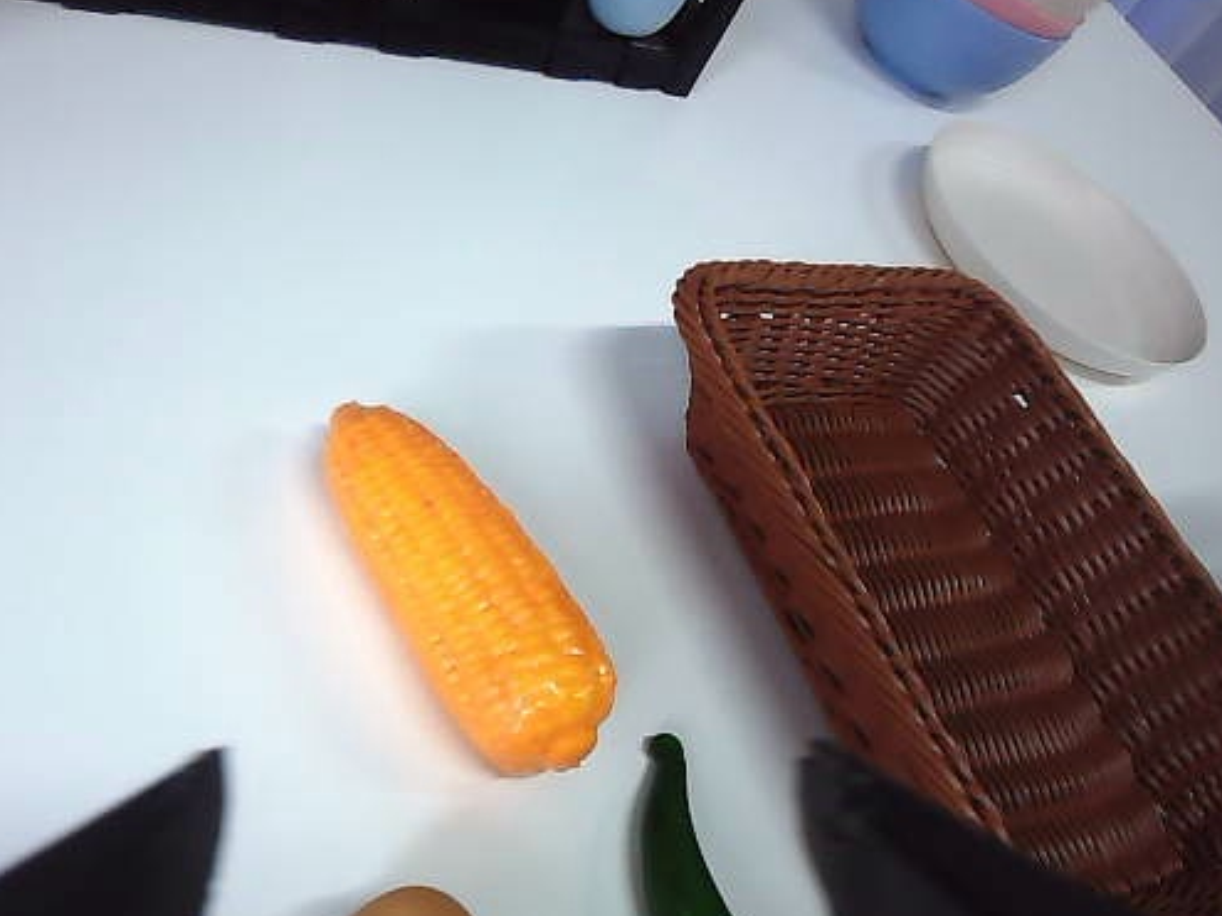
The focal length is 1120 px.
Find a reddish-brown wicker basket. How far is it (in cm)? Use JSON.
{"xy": [1005, 623], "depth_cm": 45.0}
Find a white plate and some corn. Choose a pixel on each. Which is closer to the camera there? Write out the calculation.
White plate: pixel (1023, 223), depth ≈ 71.0 cm
Corn: pixel (512, 655), depth ≈ 31.8 cm
Compare the depths: 31.8 < 71.0
Closer to the camera: corn
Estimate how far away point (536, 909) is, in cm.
33.3
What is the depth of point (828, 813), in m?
0.124
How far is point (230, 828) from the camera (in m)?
0.311
